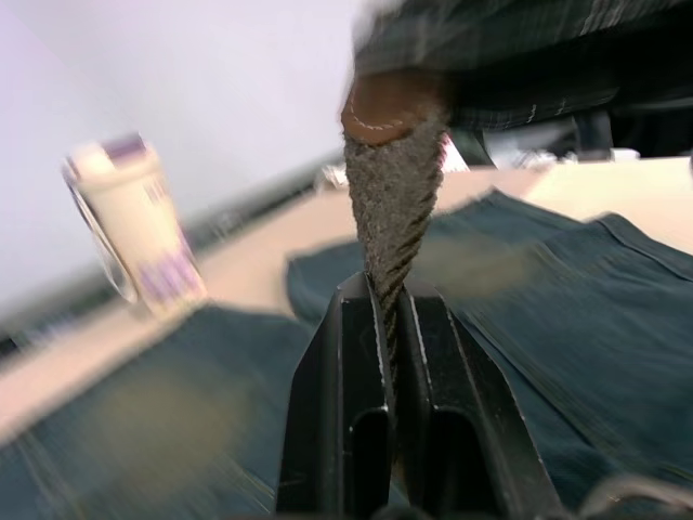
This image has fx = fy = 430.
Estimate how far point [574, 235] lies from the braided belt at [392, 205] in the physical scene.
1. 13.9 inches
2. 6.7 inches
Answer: 1.
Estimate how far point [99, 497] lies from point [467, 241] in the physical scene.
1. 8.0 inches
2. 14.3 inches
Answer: 2.
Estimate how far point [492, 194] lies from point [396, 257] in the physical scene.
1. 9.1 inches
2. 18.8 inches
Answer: 2.
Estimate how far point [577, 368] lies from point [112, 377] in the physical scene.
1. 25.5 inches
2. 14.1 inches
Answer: 2.
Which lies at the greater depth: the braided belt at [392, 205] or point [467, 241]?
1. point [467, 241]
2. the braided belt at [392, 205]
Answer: 1.
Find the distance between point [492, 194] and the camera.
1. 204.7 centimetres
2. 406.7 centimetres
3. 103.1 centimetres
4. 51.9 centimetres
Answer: 4.
